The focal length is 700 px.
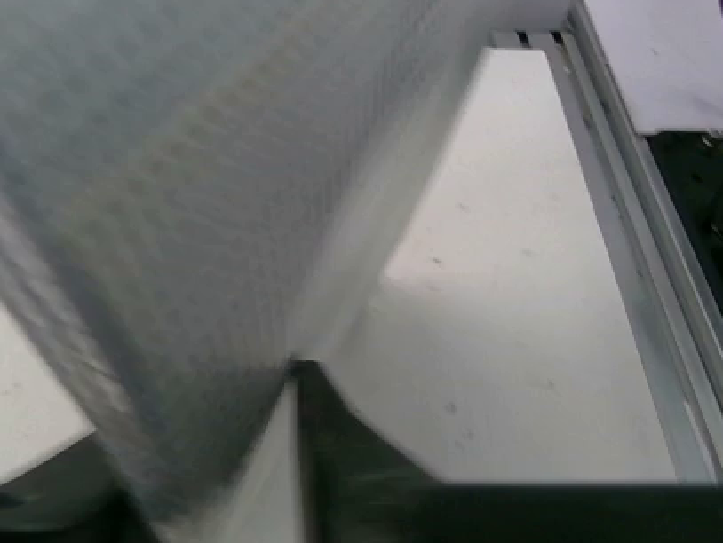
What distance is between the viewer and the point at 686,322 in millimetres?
418

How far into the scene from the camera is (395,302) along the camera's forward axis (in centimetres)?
40.5

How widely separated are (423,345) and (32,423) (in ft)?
0.689

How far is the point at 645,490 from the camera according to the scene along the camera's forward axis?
0.117 ft

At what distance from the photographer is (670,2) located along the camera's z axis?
64.0cm

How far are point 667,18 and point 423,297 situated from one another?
37.9 cm

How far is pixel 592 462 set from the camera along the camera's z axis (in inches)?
13.87

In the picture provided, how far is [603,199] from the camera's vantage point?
480 mm

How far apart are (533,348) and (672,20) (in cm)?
37.7

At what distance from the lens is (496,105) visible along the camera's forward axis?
535 millimetres

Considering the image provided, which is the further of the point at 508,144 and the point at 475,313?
the point at 508,144

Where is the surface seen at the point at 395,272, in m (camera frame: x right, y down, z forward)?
(0.019, 0.001, 0.420)

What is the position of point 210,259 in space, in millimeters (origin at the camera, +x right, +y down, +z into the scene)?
(-20, -2, 91)

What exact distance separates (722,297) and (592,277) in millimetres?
71

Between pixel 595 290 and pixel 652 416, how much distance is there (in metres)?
0.082

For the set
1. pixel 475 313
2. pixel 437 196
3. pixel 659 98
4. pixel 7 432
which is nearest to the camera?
pixel 7 432

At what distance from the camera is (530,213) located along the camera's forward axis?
462mm

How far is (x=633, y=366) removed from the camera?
1.287ft

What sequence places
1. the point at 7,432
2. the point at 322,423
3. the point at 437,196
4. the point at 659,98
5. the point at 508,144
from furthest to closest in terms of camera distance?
the point at 659,98 → the point at 508,144 → the point at 437,196 → the point at 7,432 → the point at 322,423

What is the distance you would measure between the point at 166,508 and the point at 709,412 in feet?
1.139

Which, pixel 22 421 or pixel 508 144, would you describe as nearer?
pixel 22 421

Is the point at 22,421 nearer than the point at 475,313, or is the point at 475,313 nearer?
the point at 22,421

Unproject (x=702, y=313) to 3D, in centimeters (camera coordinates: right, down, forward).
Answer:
(19.1, 2.4, 41.9)
